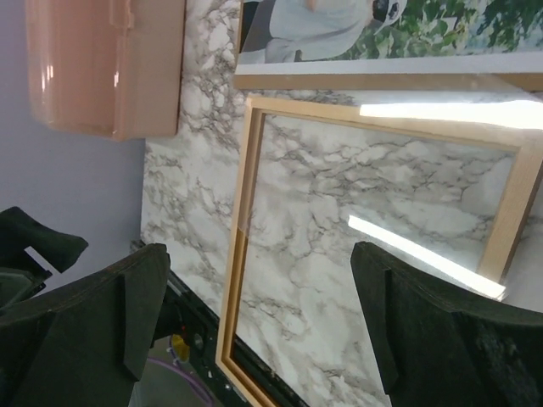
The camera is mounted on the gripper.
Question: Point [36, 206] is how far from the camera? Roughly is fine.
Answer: 710 mm

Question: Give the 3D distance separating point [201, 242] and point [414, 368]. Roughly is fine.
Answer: 546 mm

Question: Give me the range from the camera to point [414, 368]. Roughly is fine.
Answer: 86 mm

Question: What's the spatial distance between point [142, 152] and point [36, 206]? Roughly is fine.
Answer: 253 mm

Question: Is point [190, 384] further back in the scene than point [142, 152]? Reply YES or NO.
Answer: NO

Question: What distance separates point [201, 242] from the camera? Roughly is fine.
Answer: 605 mm

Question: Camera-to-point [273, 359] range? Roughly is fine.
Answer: 478 mm

